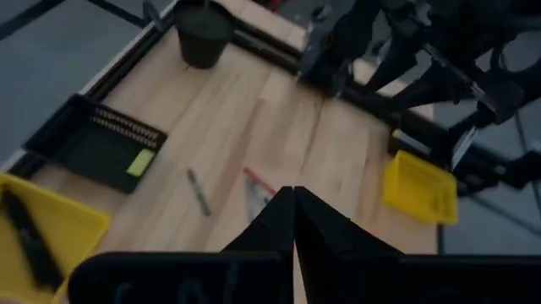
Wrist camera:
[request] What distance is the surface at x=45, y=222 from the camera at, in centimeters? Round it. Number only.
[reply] 37
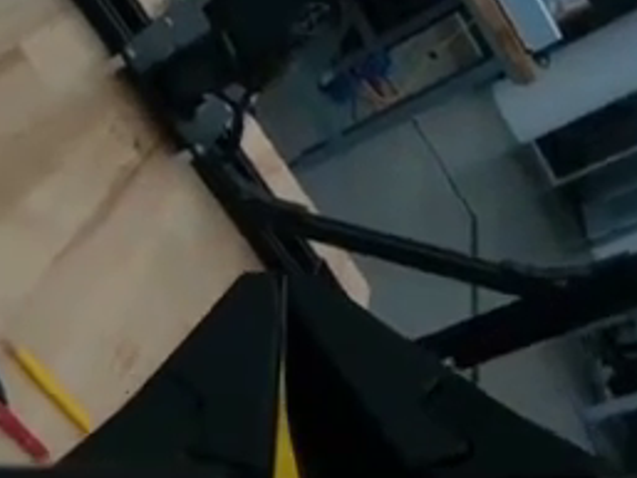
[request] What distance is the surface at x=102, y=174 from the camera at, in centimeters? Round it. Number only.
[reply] 62
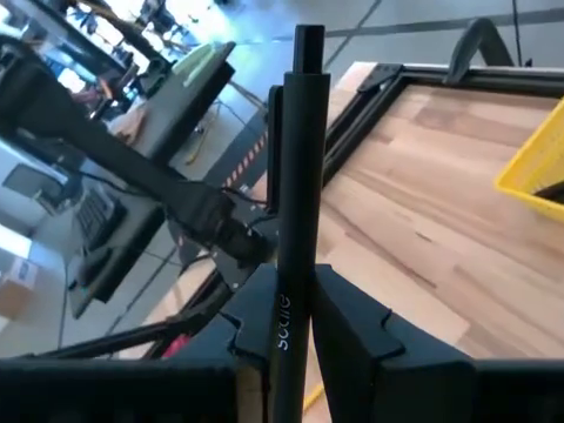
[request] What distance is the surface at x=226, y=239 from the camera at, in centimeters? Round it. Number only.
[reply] 57
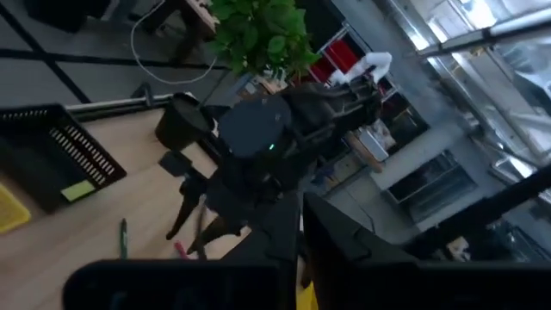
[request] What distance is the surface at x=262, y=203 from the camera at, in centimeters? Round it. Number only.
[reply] 33
